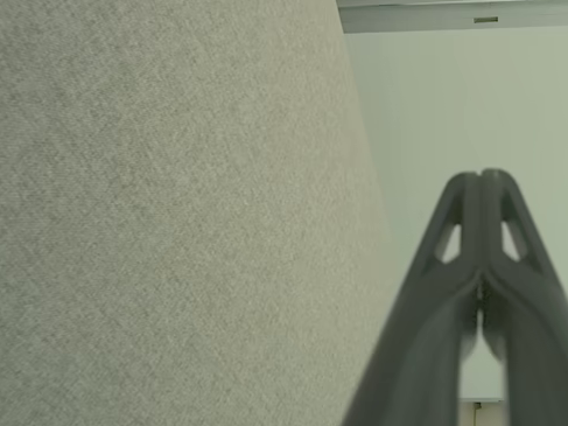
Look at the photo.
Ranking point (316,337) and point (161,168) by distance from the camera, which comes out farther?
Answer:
point (316,337)
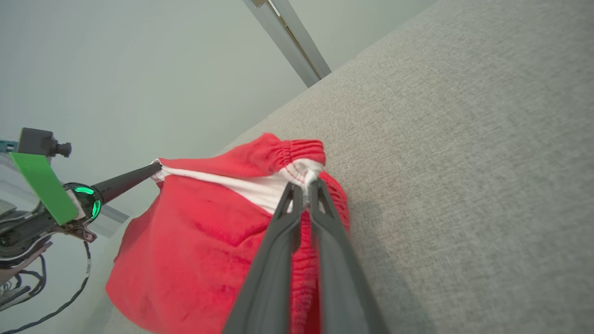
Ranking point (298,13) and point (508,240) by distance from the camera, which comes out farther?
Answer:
point (298,13)
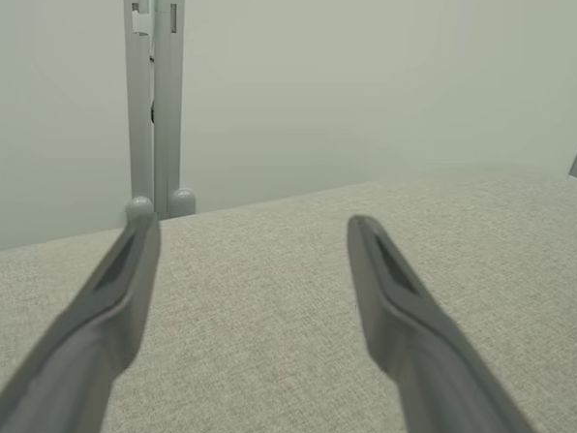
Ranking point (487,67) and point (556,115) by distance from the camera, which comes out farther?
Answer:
point (556,115)
